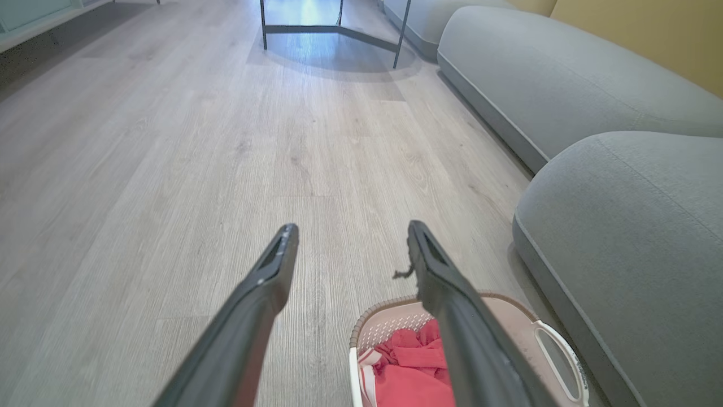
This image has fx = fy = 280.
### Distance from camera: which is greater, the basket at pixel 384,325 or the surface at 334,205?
Given the basket at pixel 384,325 and the surface at 334,205, the farther one from the lens is the surface at 334,205.

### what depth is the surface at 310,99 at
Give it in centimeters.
The surface at 310,99 sits 113.8 cm from the camera.

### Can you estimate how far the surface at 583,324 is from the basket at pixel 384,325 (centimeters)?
The basket at pixel 384,325 and the surface at 583,324 are 34.7 cm apart.

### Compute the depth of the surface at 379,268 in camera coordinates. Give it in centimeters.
From where the picture was taken, the surface at 379,268 is about 61.3 cm away.

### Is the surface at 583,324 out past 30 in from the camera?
No.

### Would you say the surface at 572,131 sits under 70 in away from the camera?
Yes.

